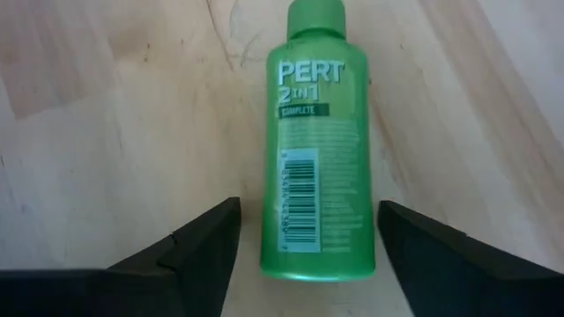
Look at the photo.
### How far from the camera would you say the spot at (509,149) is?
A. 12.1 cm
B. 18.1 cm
A. 12.1 cm

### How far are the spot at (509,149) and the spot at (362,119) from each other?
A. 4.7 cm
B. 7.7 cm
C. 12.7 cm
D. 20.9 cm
B. 7.7 cm

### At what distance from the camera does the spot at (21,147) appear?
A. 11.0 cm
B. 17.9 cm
A. 11.0 cm

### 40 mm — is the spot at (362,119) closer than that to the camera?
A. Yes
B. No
B. No

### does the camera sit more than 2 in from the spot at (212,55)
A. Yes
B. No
A. Yes

